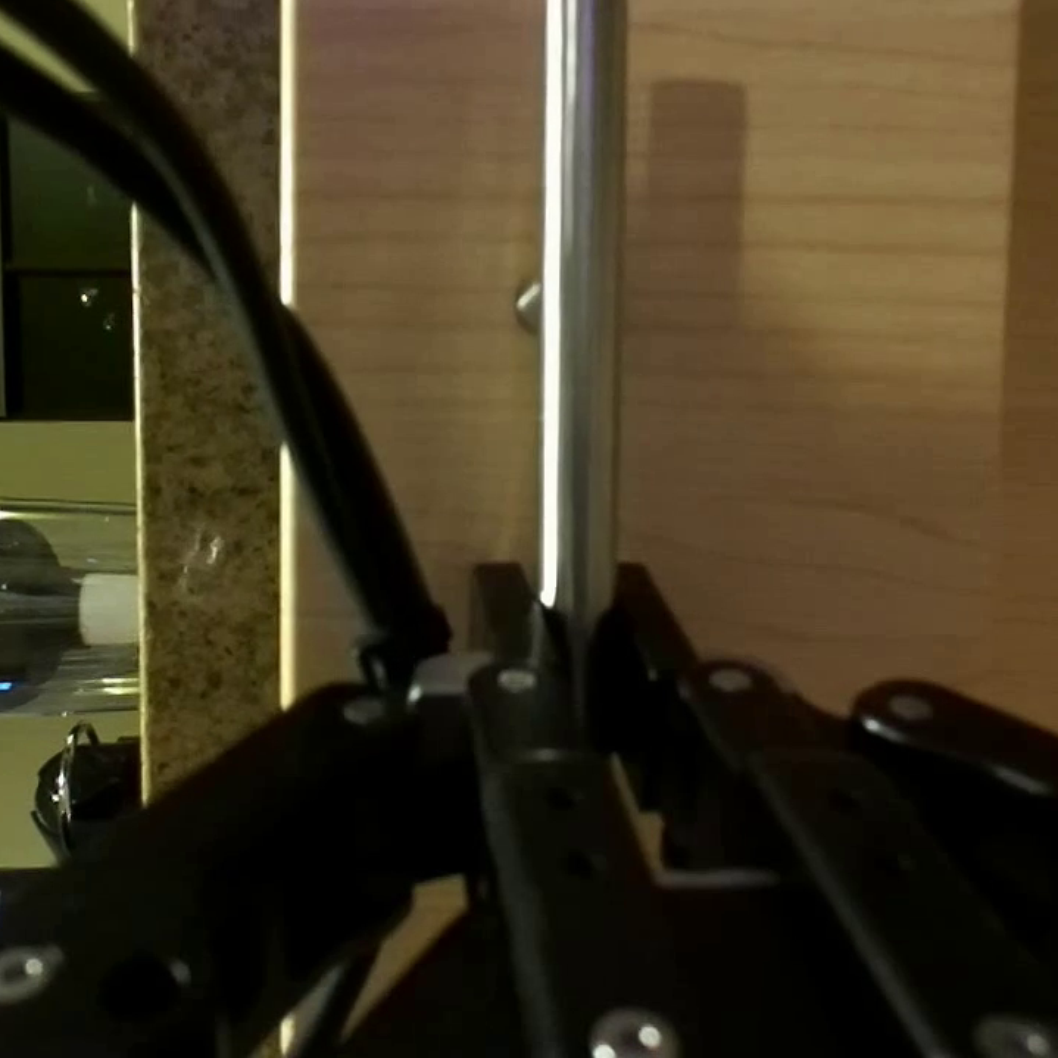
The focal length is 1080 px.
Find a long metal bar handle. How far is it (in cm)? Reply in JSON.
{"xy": [593, 309], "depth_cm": 14.9}
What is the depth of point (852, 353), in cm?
17.5
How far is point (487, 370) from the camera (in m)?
0.18
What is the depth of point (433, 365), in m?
0.18
